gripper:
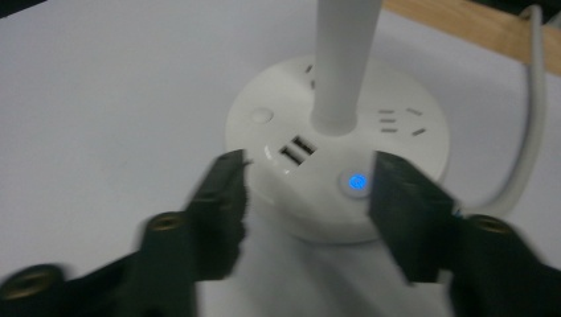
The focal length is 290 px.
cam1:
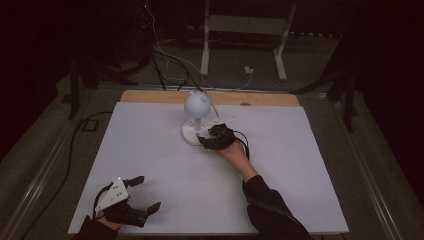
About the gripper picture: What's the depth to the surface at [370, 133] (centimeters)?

14.4 cm

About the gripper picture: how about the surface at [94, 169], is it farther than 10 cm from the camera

yep

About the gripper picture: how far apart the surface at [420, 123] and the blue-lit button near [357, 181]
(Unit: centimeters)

4.9 cm

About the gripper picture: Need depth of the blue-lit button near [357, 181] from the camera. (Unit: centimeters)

13.0 cm

